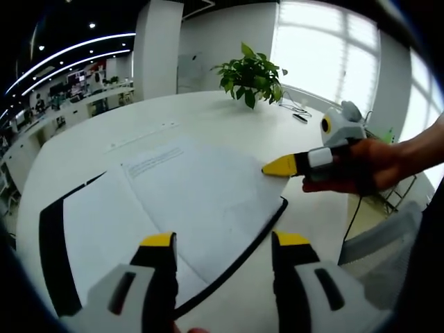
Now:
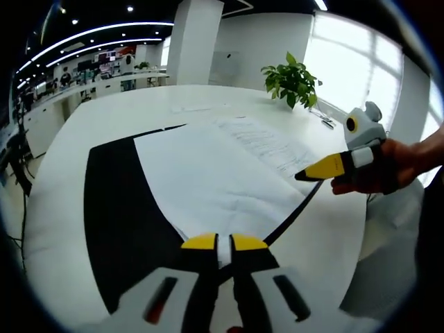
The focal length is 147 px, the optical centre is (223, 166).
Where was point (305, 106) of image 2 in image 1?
[270, 101]
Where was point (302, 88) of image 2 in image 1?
[260, 82]
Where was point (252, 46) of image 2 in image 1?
[217, 44]
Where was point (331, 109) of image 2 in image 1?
[306, 97]
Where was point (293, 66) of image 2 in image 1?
[249, 58]
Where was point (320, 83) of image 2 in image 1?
[285, 72]
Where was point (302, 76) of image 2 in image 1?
[263, 67]
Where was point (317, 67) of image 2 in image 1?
[286, 55]
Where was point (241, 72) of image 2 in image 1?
[208, 73]
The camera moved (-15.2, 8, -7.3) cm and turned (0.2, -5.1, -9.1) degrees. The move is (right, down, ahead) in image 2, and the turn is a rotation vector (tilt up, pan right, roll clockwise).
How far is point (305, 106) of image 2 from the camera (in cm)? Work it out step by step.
Same point in image 1: (270, 101)
Lens distortion: too large to triangulate
Depth by eye ≈ 84.2 cm
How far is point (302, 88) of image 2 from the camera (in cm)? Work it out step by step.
Same point in image 1: (260, 82)
Lens distortion: too large to triangulate
Depth by eye ≈ 63.7 cm
